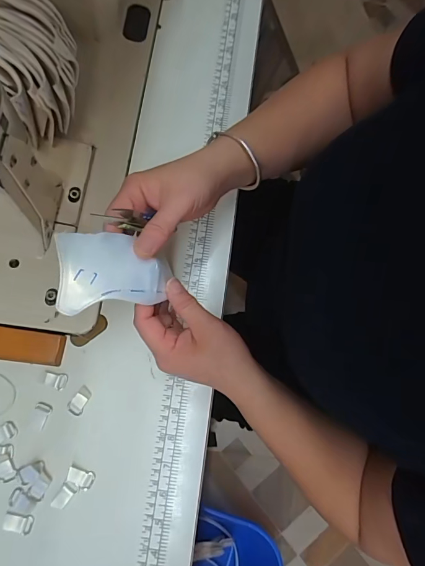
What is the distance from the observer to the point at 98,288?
0.270 metres

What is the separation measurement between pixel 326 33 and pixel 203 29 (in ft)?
1.820

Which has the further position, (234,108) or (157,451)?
(234,108)

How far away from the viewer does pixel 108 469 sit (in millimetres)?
352

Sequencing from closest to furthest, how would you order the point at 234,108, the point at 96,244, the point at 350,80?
the point at 96,244 → the point at 350,80 → the point at 234,108

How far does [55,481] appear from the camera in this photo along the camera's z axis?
1.133ft

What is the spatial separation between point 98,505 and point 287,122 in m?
0.405

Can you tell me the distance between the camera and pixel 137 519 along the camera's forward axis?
34.4cm

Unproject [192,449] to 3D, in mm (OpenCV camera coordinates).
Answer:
(-19, 165, 359)

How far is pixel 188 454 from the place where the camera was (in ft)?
1.175

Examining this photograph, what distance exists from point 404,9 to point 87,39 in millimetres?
1418

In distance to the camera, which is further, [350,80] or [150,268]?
[350,80]

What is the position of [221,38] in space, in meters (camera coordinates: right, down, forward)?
(0.011, -0.310, 0.457)

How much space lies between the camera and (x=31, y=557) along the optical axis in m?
0.333

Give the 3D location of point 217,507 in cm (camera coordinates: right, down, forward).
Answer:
(1.4, 61.7, 99.2)

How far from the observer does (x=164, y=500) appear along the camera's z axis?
347 mm

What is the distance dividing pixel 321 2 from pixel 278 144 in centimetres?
72.3

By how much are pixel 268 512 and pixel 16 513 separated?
88.8cm

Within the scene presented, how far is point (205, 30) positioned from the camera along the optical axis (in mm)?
461

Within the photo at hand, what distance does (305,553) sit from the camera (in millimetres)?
1006

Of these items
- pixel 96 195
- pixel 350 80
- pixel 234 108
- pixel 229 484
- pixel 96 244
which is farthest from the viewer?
pixel 229 484

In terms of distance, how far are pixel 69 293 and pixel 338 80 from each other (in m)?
0.310
